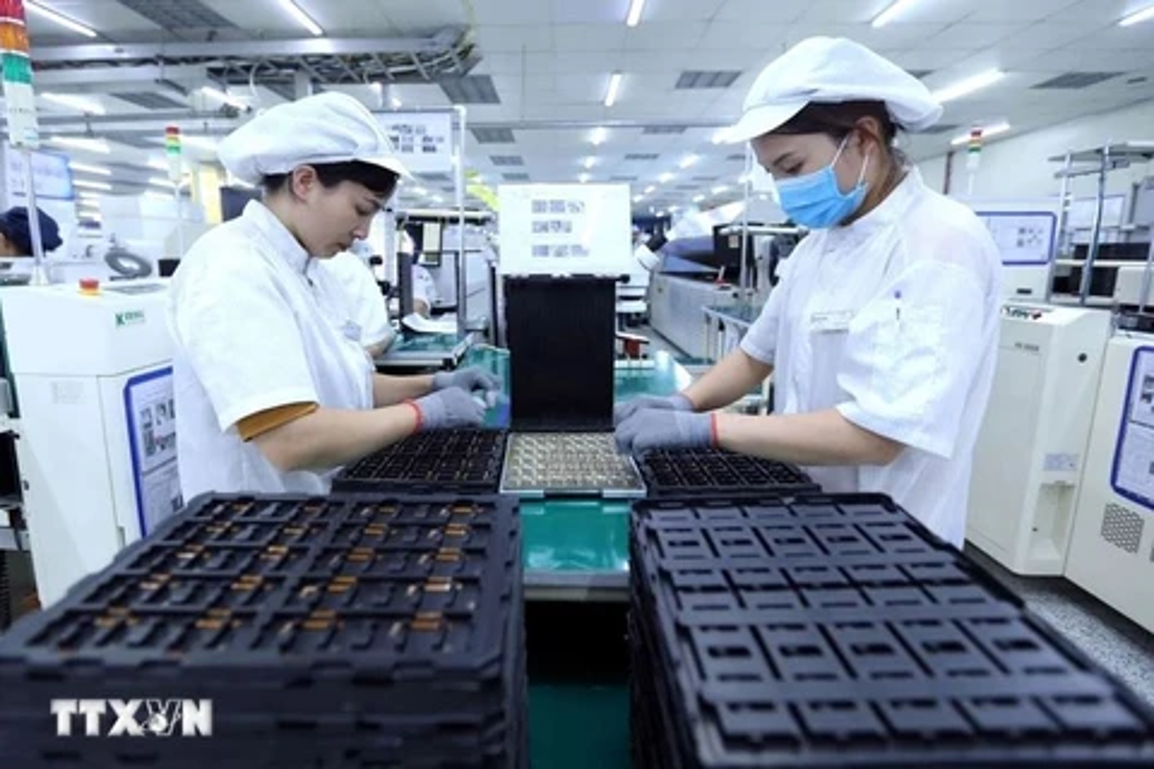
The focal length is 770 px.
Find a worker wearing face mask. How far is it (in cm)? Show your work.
Pixel: (857, 299)
Edges: (842, 39), (857, 486)
Span in the image = √((857 − 842)² + (486 − 39)²) = 447 px
Actual span ≈ 71.4 cm
Distance from the camera = focal length × actual span / span in the image = 770 × 71.4 / 447 = 123.0 cm
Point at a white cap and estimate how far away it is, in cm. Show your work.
Pixel: (833, 87)
Edges: (746, 97), (924, 85)
Span in the image = √((924 − 746)² + (97 − 85)²) = 178 px
Actual span ≈ 27.6 cm
Distance from the camera = focal length × actual span / span in the image = 770 × 27.6 / 178 = 119.4 cm
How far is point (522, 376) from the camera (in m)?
1.76
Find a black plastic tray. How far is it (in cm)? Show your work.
Pixel: (717, 474)
Edges: (638, 467), (818, 486)
Span in the image = √((818 − 638)² + (486 − 467)²) = 181 px
Actual span ≈ 29.7 cm
Distance from the camera = focal length × actual span / span in the image = 770 × 29.7 / 181 = 126.3 cm
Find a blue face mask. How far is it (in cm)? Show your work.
Pixel: (821, 195)
Edges: (782, 207), (864, 183)
Span in the image = √((864 − 782)² + (207 − 183)²) = 85 px
Actual span ≈ 14.4 cm
Distance from the camera = focal length × actual span / span in the image = 770 × 14.4 / 85 = 130.4 cm
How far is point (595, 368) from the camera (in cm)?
177.1
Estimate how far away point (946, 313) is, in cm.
112.5
